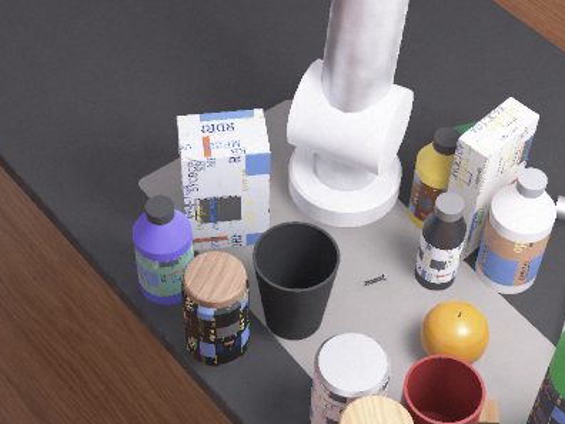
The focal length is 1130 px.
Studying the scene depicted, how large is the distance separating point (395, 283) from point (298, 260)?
125 mm

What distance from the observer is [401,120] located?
1268 millimetres

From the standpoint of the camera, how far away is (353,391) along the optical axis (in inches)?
41.88

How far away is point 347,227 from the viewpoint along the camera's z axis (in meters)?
1.328

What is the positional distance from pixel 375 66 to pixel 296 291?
252 mm

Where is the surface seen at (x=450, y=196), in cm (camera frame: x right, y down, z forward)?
(17.6, -1.6, 119.6)

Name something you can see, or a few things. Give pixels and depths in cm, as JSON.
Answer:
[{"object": "bottle", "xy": [161, 250], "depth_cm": 118.2}, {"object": "can", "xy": [345, 377], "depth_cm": 107.3}, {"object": "box", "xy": [224, 177], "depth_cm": 121.1}]

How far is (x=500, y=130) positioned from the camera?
46.75 inches

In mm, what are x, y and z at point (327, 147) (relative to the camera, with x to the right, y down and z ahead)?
(49, -70, 1251)

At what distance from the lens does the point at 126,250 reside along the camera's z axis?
1.302 metres

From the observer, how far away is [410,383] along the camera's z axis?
1100mm

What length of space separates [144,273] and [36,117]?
323mm

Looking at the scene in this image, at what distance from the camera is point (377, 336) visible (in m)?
1.234

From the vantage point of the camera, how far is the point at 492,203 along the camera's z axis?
1211 mm
